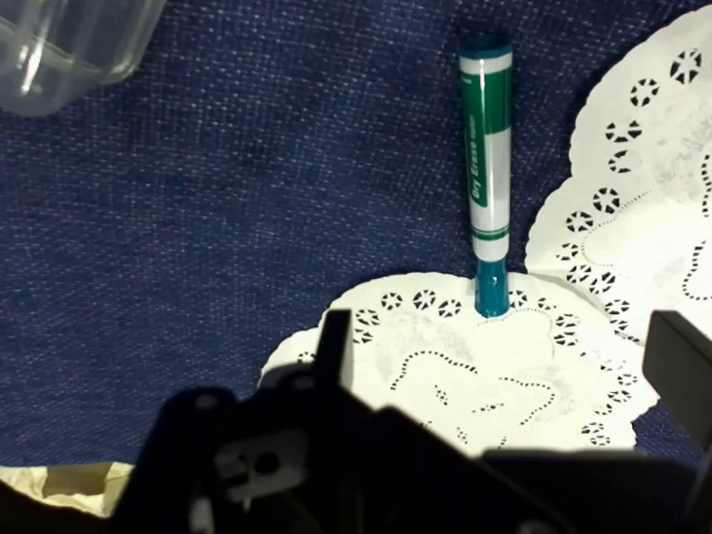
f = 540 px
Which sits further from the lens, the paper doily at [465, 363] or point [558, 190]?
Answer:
The paper doily at [465, 363].
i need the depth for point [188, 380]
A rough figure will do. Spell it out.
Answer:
Thirty-two centimetres.
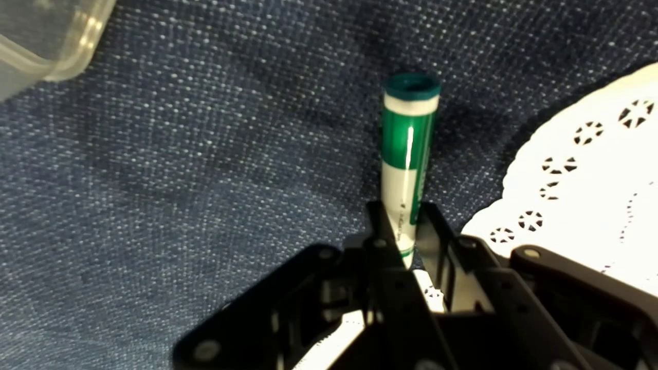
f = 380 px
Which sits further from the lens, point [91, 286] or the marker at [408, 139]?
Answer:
Point [91, 286].
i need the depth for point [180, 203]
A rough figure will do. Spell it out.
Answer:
Eighteen centimetres.
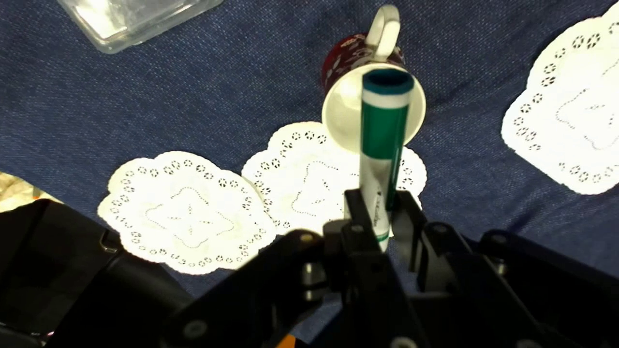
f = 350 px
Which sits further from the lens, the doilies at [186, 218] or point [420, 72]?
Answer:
The doilies at [186, 218].
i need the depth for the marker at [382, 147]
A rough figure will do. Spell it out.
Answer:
Fourteen centimetres.
